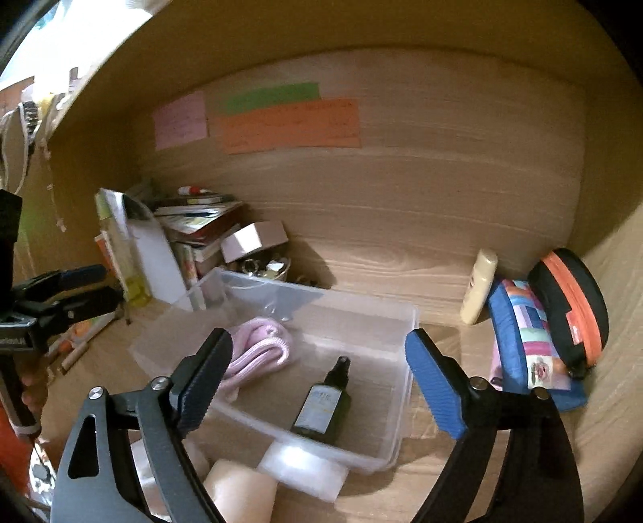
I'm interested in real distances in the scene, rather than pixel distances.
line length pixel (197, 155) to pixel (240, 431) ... 408 mm.
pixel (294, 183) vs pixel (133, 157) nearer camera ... Pixel (294, 183).
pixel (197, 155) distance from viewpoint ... 357 mm.
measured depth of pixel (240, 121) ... 306 mm.
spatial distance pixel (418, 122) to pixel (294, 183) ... 186 mm.
